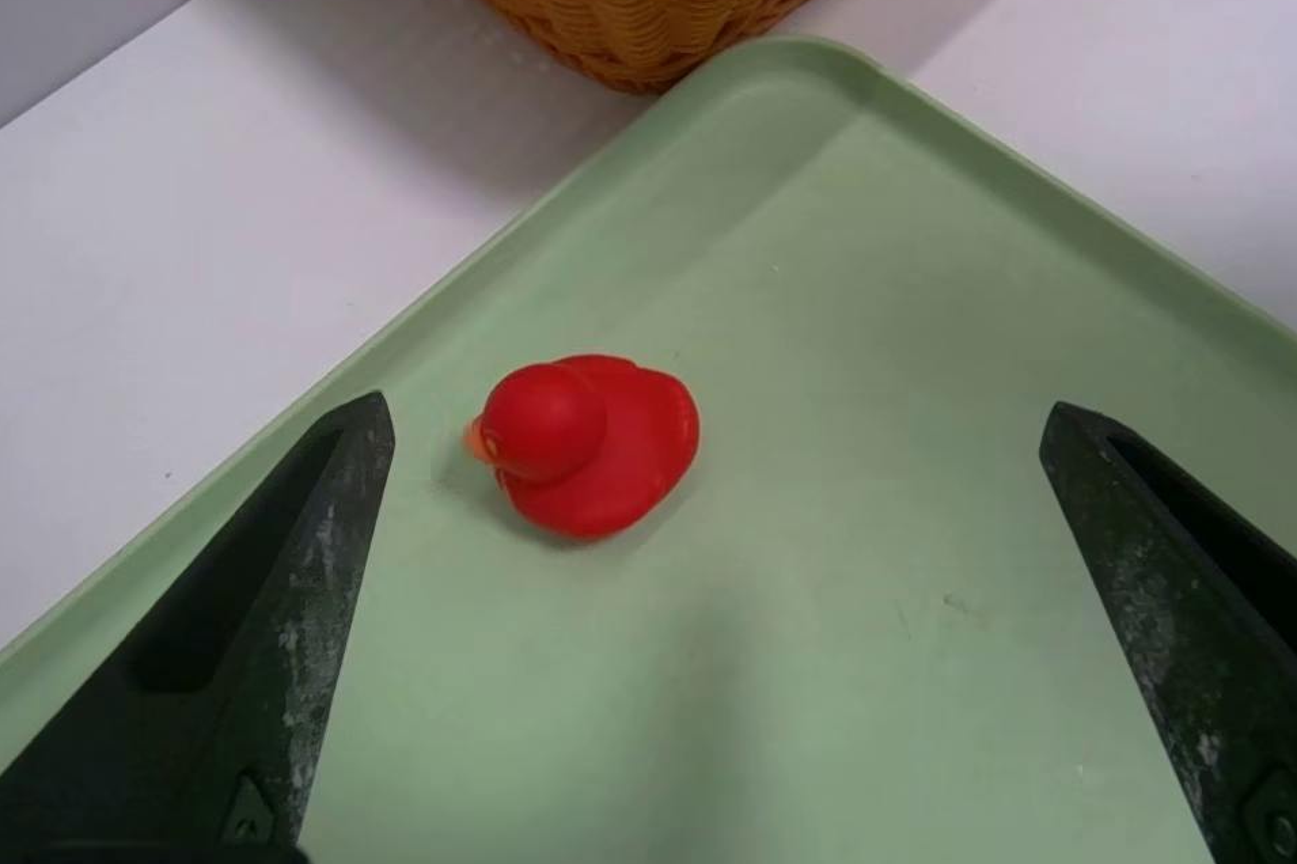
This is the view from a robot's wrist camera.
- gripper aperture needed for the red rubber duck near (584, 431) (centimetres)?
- Approximately 4.6 centimetres
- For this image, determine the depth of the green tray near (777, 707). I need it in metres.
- Approximately 0.203 metres
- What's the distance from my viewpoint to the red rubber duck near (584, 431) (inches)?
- Approximately 7.6 inches
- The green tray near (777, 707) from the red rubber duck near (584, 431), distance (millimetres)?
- Approximately 78 millimetres
